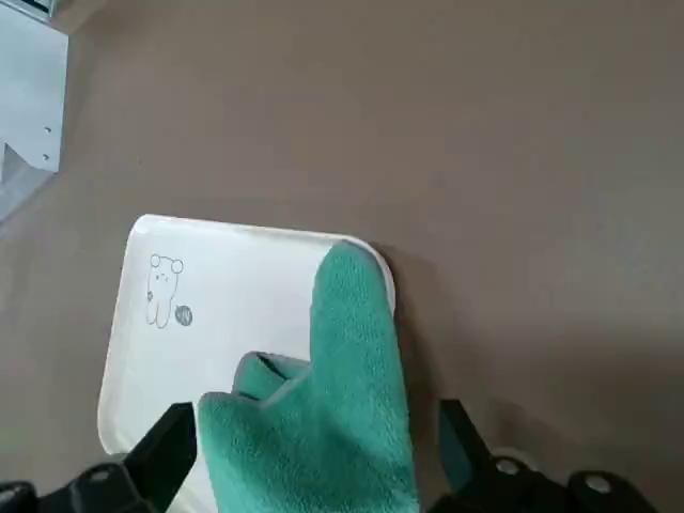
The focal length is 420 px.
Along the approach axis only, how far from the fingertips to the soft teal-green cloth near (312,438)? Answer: 3.7cm
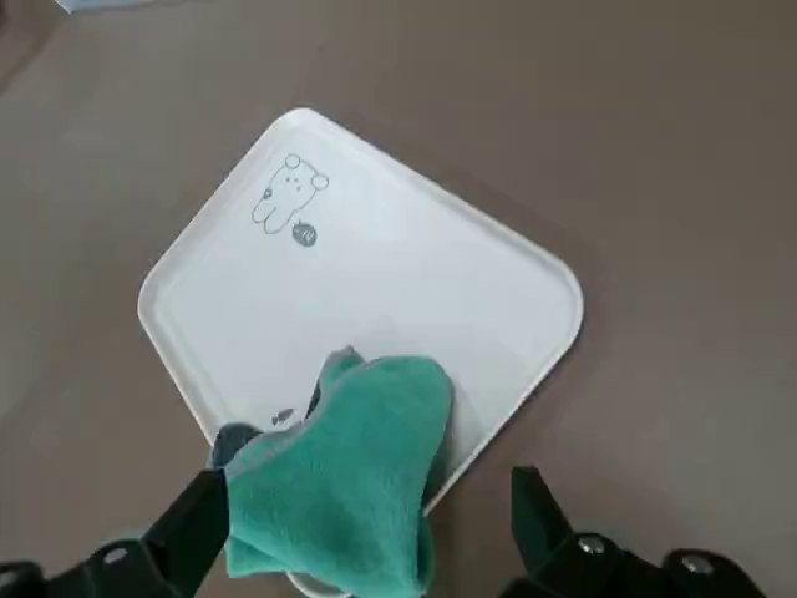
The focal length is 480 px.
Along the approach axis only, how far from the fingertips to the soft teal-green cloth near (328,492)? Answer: 3.8cm
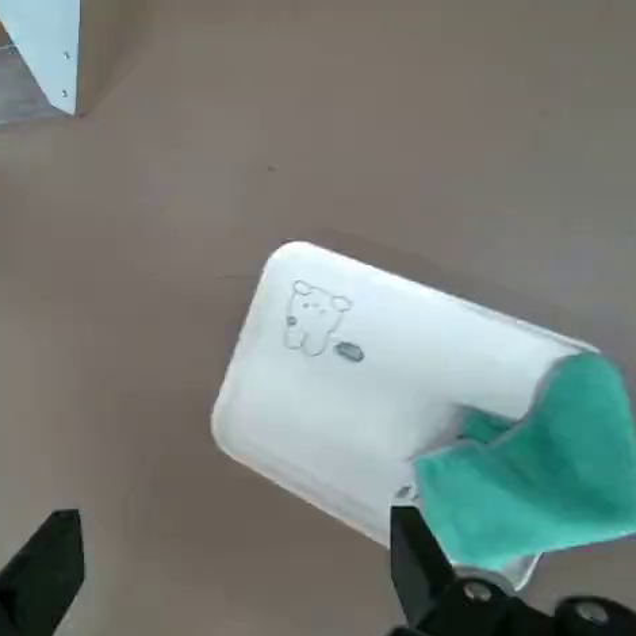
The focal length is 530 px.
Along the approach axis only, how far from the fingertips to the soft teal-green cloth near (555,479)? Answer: 22.0cm
